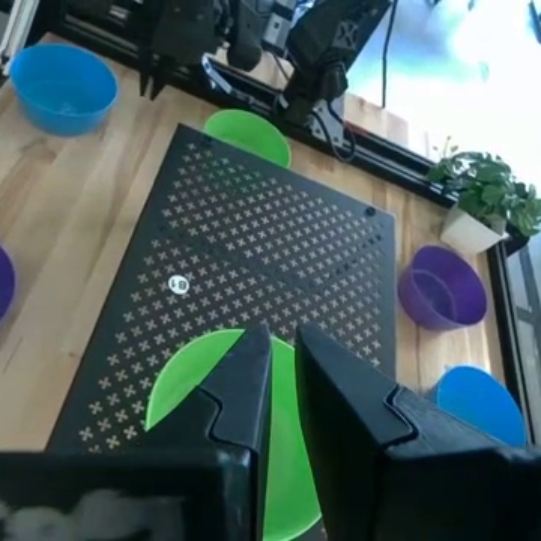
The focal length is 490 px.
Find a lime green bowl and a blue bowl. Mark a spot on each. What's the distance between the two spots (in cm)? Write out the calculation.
Lime green bowl: pixel (238, 126), depth ~ 66.0 cm
Blue bowl: pixel (63, 81), depth ~ 60.7 cm
Gap in the image plane ~ 22.0 cm
Depth gap = 66.0 - 60.7 = 5.3 cm
Distance = sqrt(gap in the image plane**2 + depth gap**2) = sqrt(22.0**2 + 5.3**2) = 22.6 cm
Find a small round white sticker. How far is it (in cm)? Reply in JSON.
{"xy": [178, 283], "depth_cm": 35.6}
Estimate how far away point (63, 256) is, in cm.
50.1
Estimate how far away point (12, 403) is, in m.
0.413
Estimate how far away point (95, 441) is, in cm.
28.3
